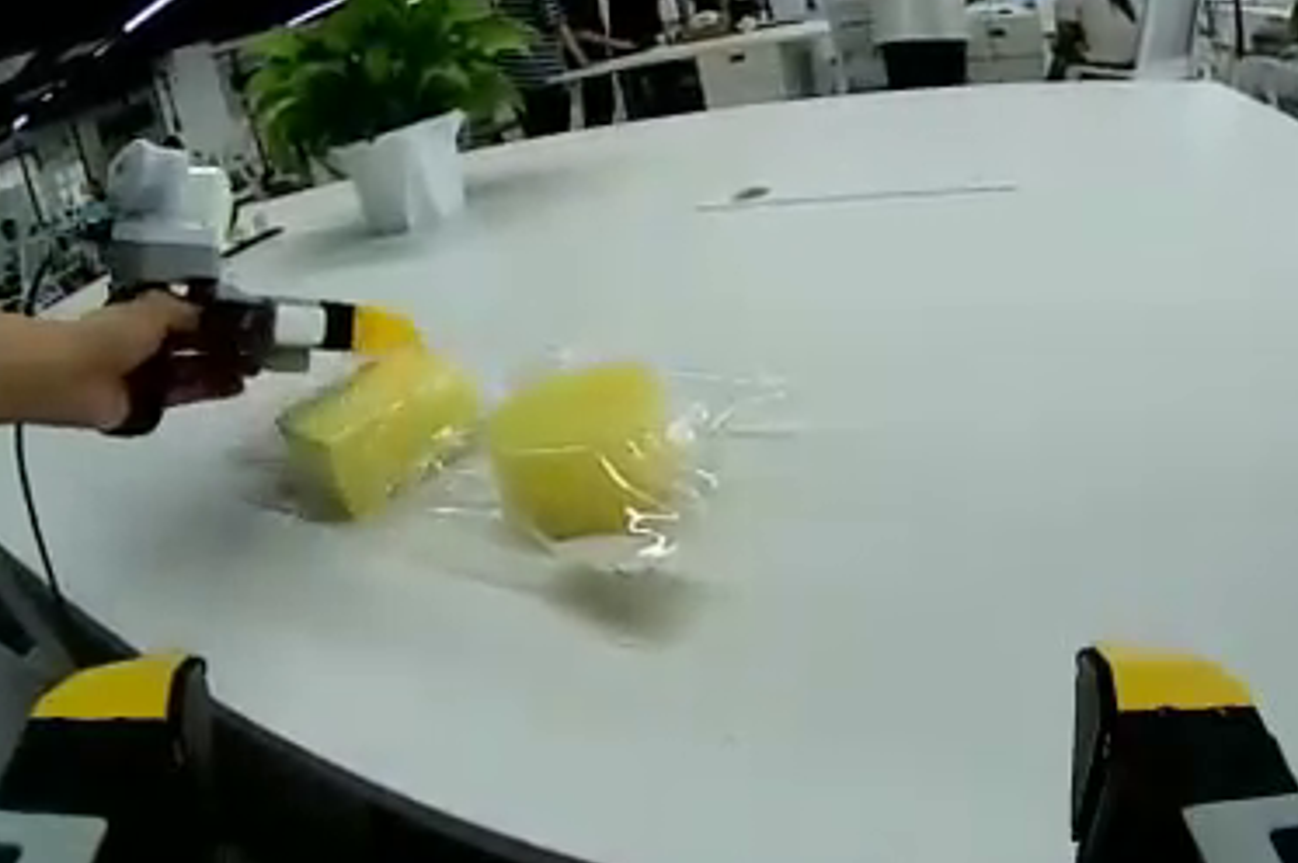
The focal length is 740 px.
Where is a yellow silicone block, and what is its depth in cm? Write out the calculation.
Location: (586, 461)
Edge pixels: (494, 475), (667, 434)
Apparent size = sqrt((667 - 494)**2 + (475 - 434)**2) = 178 px
Actual size ~ 7.3 cm
Distance from the camera = focal length * actual size / apparent size = 740 * 7.3 / 178 = 30.3 cm
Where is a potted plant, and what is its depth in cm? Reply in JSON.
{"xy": [363, 92], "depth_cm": 79.2}
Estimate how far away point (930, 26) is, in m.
2.340
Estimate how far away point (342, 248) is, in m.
0.885
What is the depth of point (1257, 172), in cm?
48.5
